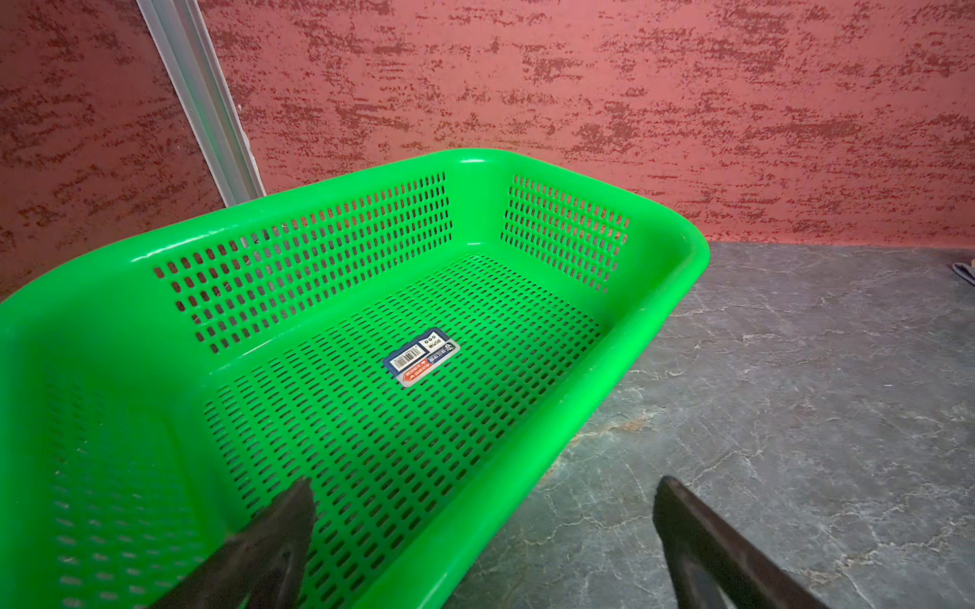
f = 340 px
the bright green perforated basket at pixel 198,381 left or right of hand: Left.
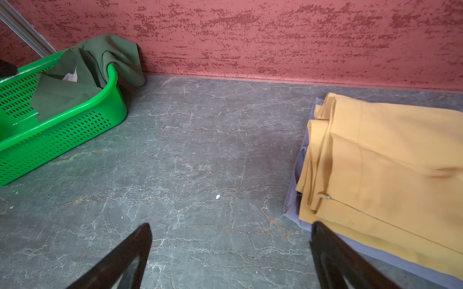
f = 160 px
the bright green perforated basket at pixel 50,136 left or right of hand: Left.
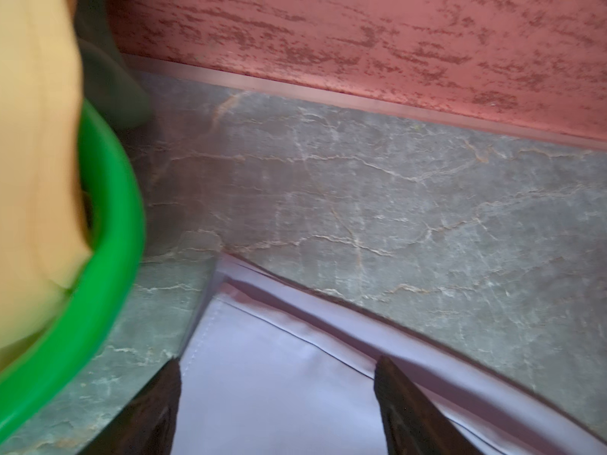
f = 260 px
the bright green perforated basket at pixel 21,389 left or right of hand: Left.
